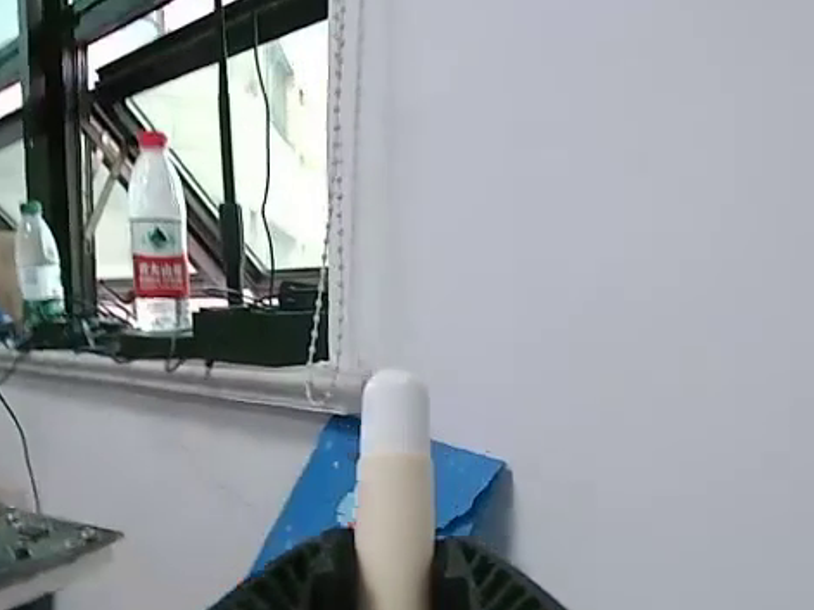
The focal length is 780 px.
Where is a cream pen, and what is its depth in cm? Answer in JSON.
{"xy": [393, 553], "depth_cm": 12.7}
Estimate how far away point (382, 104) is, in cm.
60.5
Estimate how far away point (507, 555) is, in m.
0.549
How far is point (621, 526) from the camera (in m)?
0.485
